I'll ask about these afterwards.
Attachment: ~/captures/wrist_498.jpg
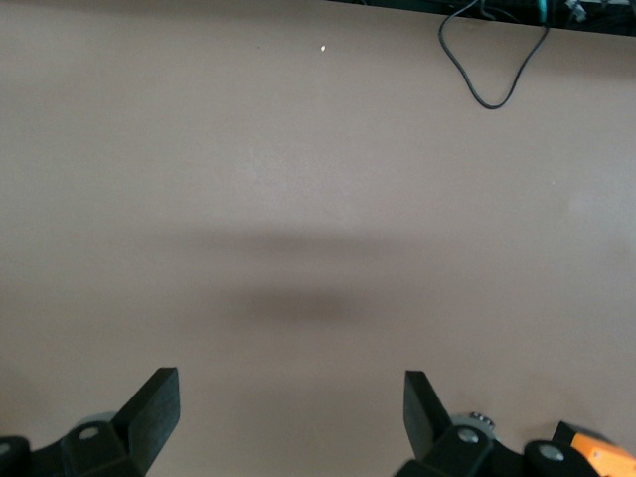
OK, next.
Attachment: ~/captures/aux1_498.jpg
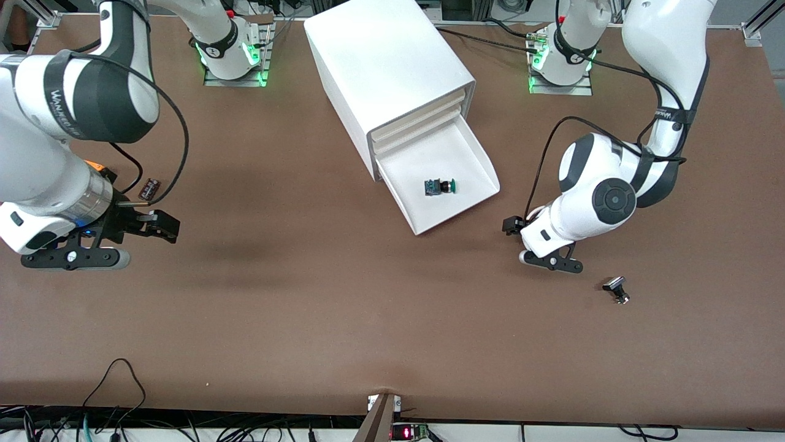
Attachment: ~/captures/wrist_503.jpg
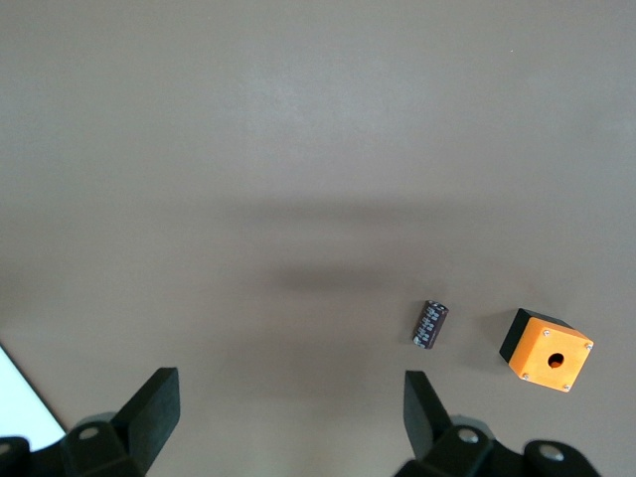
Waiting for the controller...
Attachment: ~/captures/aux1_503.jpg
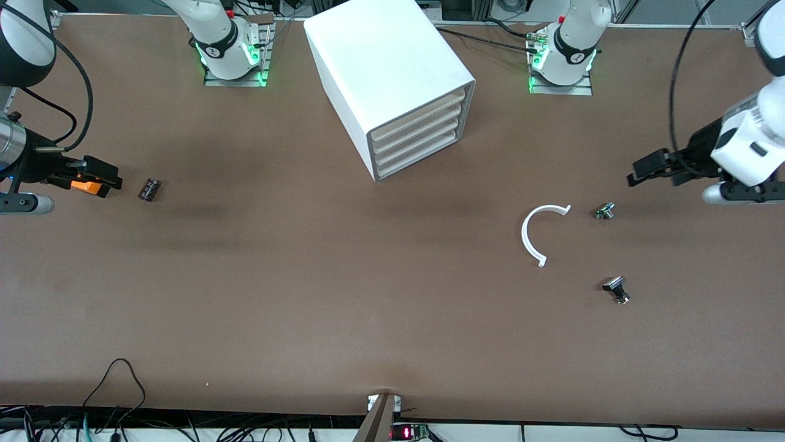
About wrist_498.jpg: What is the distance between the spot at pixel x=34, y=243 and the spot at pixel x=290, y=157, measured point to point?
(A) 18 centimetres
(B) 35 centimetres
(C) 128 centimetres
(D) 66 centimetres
(B) 35 centimetres
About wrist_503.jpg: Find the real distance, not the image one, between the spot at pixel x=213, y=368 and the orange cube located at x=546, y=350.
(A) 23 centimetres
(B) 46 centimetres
(B) 46 centimetres
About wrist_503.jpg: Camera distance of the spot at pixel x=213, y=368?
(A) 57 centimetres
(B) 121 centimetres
(A) 57 centimetres
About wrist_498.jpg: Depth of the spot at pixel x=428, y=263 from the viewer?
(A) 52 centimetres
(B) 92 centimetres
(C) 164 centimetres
(A) 52 centimetres
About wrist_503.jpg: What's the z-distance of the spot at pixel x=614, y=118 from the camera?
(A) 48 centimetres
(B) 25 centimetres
(A) 48 centimetres
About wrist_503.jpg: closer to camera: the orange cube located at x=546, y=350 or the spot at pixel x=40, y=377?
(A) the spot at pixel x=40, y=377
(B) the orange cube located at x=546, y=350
(B) the orange cube located at x=546, y=350
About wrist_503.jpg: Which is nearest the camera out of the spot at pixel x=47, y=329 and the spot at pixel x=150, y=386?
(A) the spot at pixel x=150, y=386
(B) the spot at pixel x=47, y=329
(A) the spot at pixel x=150, y=386
